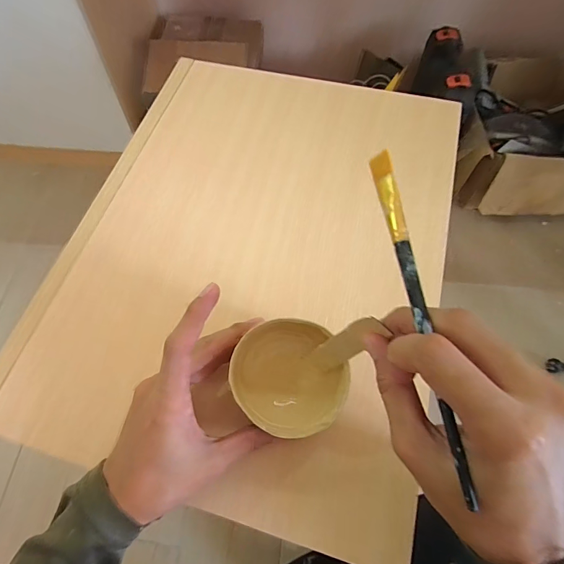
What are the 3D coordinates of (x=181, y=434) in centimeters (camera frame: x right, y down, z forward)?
(-6.5, 9.9, 21.6)

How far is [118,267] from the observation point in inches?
13.53

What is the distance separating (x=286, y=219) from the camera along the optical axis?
1.246 feet

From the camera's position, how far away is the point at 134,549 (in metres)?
0.654

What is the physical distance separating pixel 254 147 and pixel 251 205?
0.278 feet

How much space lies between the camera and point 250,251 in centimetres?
35.8

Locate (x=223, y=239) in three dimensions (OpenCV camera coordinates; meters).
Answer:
(-0.062, -0.043, 0.365)

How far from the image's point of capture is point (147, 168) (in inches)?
16.02

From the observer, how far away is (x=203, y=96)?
0.464m

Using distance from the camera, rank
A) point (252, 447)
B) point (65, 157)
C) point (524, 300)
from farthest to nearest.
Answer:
point (65, 157), point (524, 300), point (252, 447)

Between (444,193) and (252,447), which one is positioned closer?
(252,447)

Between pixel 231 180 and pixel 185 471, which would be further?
pixel 231 180

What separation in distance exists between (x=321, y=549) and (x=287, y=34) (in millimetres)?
1380

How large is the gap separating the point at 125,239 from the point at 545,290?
3.354 feet

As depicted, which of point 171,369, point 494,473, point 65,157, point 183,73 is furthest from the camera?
point 65,157

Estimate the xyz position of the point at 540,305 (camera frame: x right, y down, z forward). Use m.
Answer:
(0.644, 0.063, 0.943)

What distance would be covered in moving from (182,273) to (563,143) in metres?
0.994

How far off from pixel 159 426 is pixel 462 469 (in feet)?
0.540

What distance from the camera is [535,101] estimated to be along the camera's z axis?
1.084 meters

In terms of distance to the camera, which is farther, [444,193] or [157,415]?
[444,193]

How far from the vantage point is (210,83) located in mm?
476

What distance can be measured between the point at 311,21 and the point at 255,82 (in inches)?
35.02

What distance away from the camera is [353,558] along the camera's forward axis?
0.799ft
